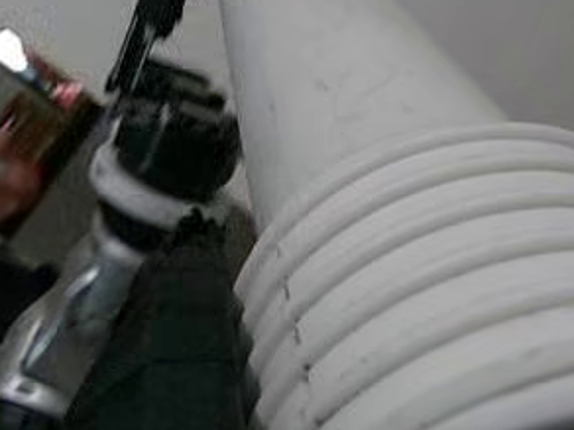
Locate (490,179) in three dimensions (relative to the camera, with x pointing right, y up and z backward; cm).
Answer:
(1.8, 0.3, -7.3)

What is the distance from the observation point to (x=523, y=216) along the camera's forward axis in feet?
0.25

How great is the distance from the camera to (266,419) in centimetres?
7.2

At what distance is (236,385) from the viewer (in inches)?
2.75

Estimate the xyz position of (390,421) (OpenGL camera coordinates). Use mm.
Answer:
(9, -18, -74)

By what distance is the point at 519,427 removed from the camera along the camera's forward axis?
7.3cm

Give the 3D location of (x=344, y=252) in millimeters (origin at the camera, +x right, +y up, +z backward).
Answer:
(5, -3, -70)

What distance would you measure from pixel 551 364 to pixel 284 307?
2.6cm

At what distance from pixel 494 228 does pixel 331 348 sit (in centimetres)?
1.8

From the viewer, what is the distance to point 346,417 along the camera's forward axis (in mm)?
74

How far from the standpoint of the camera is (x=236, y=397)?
70mm

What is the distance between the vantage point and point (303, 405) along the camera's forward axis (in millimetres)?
73

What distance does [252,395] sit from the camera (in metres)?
0.07

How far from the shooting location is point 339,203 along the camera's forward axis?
0.237ft
